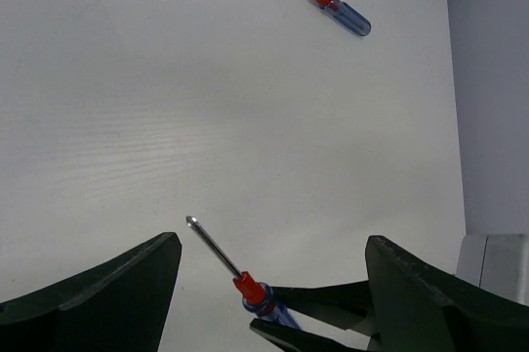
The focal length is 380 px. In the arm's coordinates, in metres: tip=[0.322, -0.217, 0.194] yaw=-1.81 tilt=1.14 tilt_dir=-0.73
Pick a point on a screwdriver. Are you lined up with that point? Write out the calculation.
Screwdriver: at (342, 11)
Spot straight below the gripper: (105, 228)
Offset right in the picture ~ 0.240 m
Offset up in the picture ~ 0.243 m
Picture right, in the arm's axes = (cos(yaw), sin(yaw)) = (cos(-1.81), sin(-1.81)) = (-0.237, -0.972)
Picture up, in the arm's axes = (-sin(yaw), cos(yaw)) = (0.972, -0.237)
Move = offset right * picture right + offset up * picture up = 0.240 * (-0.237, -0.972) + 0.243 * (0.972, -0.237) = (0.179, -0.291) m
New position = tip + move = (0.322, -0.217) + (0.179, -0.291) = (0.501, -0.508) m
Distance to move = sqrt(0.179**2 + (-0.291)**2) = 0.342 m
Lined up (within 0.02 m)? 0.342 >= 0.02, so no
